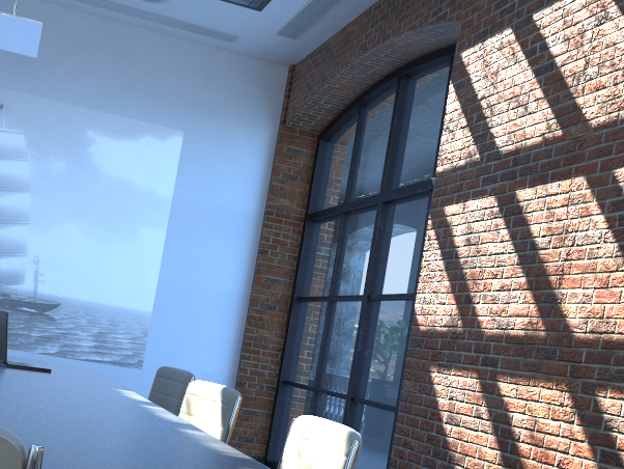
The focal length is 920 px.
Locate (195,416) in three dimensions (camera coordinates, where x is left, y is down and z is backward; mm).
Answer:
(541, 844, -4202)

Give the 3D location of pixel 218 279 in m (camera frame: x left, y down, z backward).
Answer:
(0.93, 0.45, -9.02)

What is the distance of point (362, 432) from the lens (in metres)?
7.14

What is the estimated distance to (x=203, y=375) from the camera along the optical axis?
890 centimetres

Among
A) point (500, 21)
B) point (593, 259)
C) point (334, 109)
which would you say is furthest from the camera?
point (334, 109)

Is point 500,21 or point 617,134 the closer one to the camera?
point 617,134

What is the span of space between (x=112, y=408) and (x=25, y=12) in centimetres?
627

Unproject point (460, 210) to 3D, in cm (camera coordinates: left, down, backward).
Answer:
(-85, -14, -534)

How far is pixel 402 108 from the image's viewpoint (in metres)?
7.67

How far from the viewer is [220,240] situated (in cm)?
906

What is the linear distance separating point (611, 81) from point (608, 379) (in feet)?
4.47

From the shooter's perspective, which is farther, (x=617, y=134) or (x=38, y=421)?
(x=617, y=134)

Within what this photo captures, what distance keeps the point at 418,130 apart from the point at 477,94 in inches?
74.0

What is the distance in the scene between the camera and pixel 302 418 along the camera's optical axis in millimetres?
3000

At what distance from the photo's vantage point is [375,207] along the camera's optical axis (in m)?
7.82

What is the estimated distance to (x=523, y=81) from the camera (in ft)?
16.4

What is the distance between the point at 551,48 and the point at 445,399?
1.93 m

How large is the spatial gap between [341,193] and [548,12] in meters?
3.95

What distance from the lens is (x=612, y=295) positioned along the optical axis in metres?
3.92

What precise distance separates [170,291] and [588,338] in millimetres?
5486

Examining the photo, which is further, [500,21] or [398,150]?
[398,150]

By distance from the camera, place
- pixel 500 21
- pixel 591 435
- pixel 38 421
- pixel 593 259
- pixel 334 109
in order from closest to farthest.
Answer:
pixel 38 421
pixel 591 435
pixel 593 259
pixel 500 21
pixel 334 109

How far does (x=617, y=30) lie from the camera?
14.1ft
